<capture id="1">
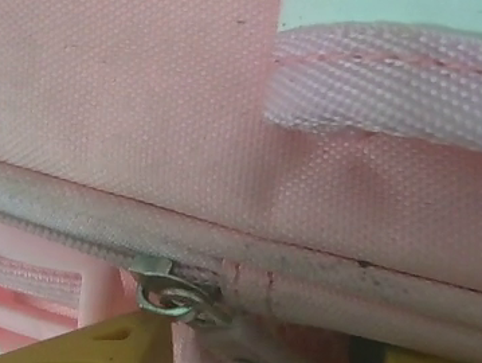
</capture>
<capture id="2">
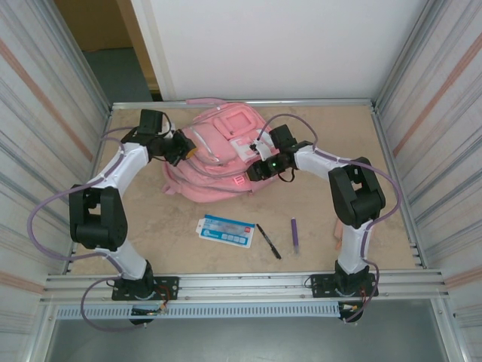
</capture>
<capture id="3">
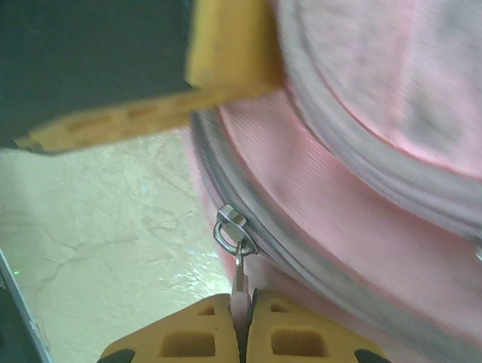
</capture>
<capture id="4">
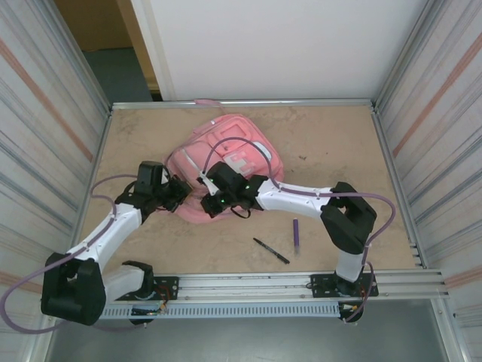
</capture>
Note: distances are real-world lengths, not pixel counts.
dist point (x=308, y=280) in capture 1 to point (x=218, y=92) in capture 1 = 3 cm
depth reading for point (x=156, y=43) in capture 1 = 8 cm
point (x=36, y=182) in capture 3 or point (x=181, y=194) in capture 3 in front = point (x=181, y=194) in capture 3
